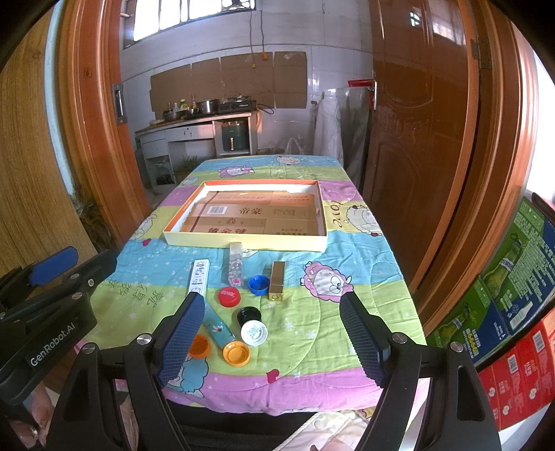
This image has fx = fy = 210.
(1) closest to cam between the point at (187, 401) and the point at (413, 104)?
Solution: The point at (187, 401)
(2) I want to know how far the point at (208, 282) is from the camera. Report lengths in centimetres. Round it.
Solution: 31cm
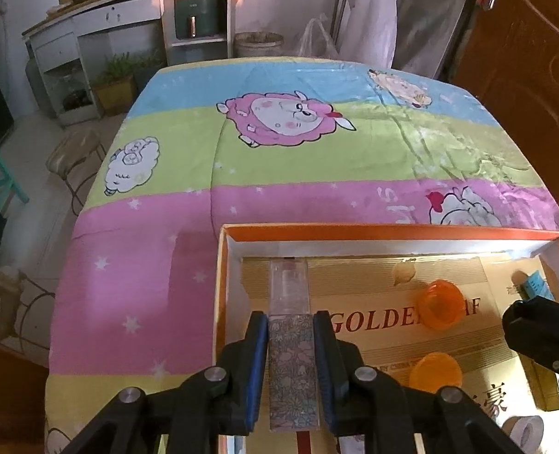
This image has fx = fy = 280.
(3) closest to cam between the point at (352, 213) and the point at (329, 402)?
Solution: The point at (329, 402)
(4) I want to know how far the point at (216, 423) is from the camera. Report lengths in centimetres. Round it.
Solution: 6cm
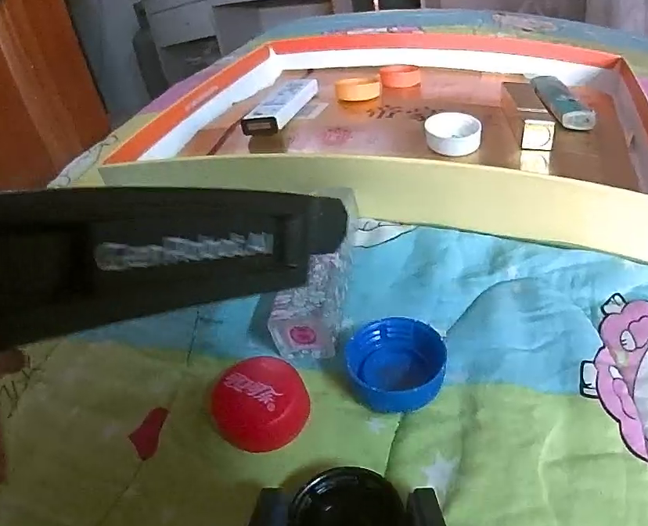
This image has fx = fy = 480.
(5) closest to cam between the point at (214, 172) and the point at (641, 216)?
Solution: The point at (641, 216)
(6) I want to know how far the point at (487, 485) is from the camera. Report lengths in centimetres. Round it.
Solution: 11cm
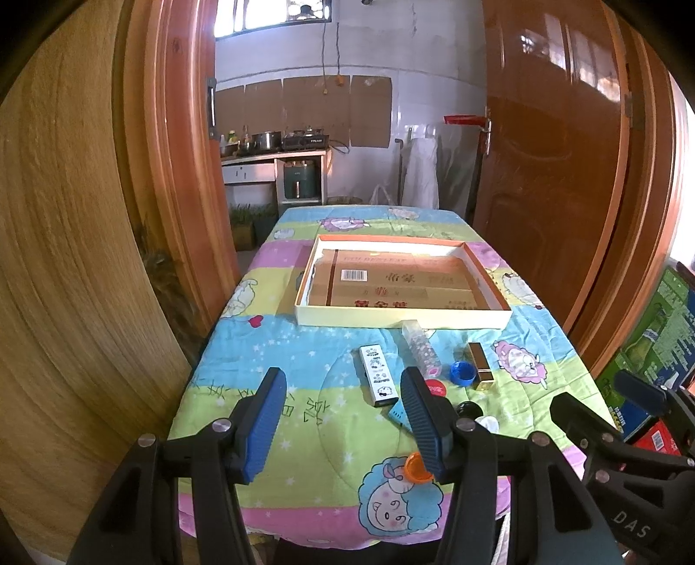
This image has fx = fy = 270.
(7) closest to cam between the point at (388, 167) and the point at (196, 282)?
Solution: The point at (196, 282)
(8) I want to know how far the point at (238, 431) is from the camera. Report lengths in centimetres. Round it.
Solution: 7cm
